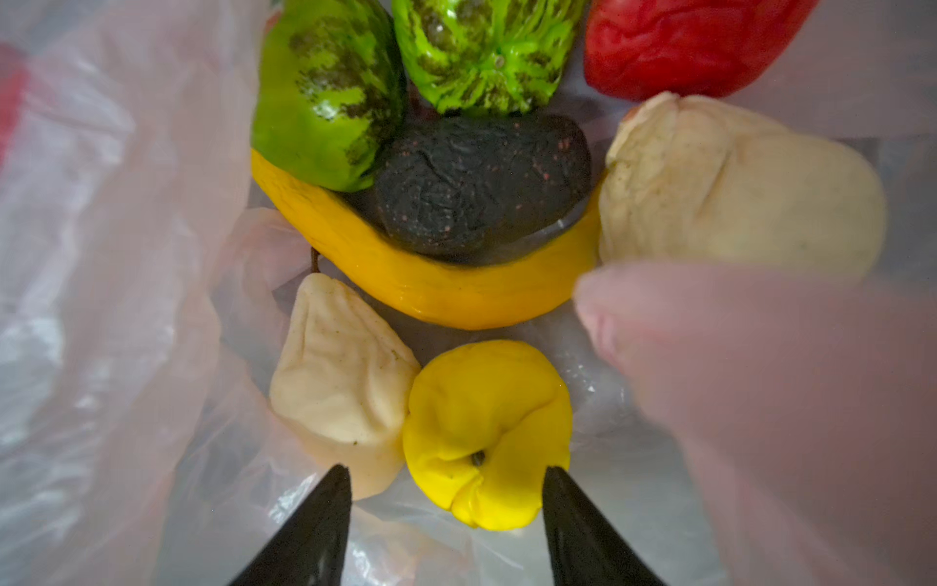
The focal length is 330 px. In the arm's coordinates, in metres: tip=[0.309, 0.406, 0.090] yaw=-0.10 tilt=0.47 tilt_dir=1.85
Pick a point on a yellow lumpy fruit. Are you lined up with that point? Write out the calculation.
Yellow lumpy fruit: at (486, 431)
Spot straight below the gripper: (466, 443)
Error right in the picture ≈ 0.007 m
Error up in the picture ≈ 0.004 m
Picture right, in the arm's axes = (cos(yaw), sin(yaw)) = (cos(-0.10), sin(-0.10)) = (0.995, -0.100)
Picture up, in the arm's axes = (-sin(yaw), cos(yaw)) = (0.100, 0.995)
Move = error right * picture right + error up * picture up = 0.007 * (0.995, -0.100) + 0.004 * (0.100, 0.995) = (0.007, 0.003) m
Target = tip + move = (0.309, 0.406) + (0.007, 0.003) = (0.316, 0.409) m
Length of the move = sqrt(0.007^2 + 0.003^2) = 0.008 m
Lined up (within 0.02 m)? 0.008 < 0.02, so yes
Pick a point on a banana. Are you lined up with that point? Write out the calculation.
Banana: at (432, 284)
Spot straight below the gripper: (466, 443)
Error right in the picture ≈ -0.019 m
Error up in the picture ≈ 0.052 m
Picture right, in the arm's axes = (cos(yaw), sin(yaw)) = (cos(-0.10), sin(-0.10)) = (0.995, -0.100)
Picture up, in the arm's axes = (-sin(yaw), cos(yaw)) = (0.100, 0.995)
Move = error right * picture right + error up * picture up = -0.019 * (0.995, -0.100) + 0.052 * (0.100, 0.995) = (-0.014, 0.054) m
Target = tip + move = (0.309, 0.406) + (-0.014, 0.054) = (0.295, 0.460) m
Length of the move = sqrt((-0.014)^2 + 0.054^2) = 0.056 m
Lined up (within 0.02 m)? 0.056 >= 0.02, so no
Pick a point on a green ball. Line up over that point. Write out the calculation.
Green ball: at (486, 51)
Spot straight below the gripper: (466, 443)
Error right in the picture ≈ 0.006 m
Error up in the picture ≈ 0.127 m
Picture right, in the arm's axes = (cos(yaw), sin(yaw)) = (cos(-0.10), sin(-0.10)) = (0.995, -0.100)
Picture up, in the arm's axes = (-sin(yaw), cos(yaw)) = (0.100, 0.995)
Move = error right * picture right + error up * picture up = 0.006 * (0.995, -0.100) + 0.127 * (0.100, 0.995) = (0.019, 0.126) m
Target = tip + move = (0.309, 0.406) + (0.019, 0.126) = (0.328, 0.532) m
Length of the move = sqrt(0.019^2 + 0.126^2) = 0.127 m
Lined up to begin with (within 0.02 m)? 0.127 >= 0.02, so no
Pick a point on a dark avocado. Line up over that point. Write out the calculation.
Dark avocado: at (482, 183)
Spot straight below the gripper: (466, 443)
Error right in the picture ≈ 0.004 m
Error up in the picture ≈ 0.087 m
Picture right, in the arm's axes = (cos(yaw), sin(yaw)) = (cos(-0.10), sin(-0.10)) = (0.995, -0.100)
Picture up, in the arm's axes = (-sin(yaw), cos(yaw)) = (0.100, 0.995)
Move = error right * picture right + error up * picture up = 0.004 * (0.995, -0.100) + 0.087 * (0.100, 0.995) = (0.013, 0.086) m
Target = tip + move = (0.309, 0.406) + (0.013, 0.086) = (0.322, 0.492) m
Length of the move = sqrt(0.013^2 + 0.086^2) = 0.087 m
Lined up to begin with (within 0.02 m)? 0.087 >= 0.02, so no
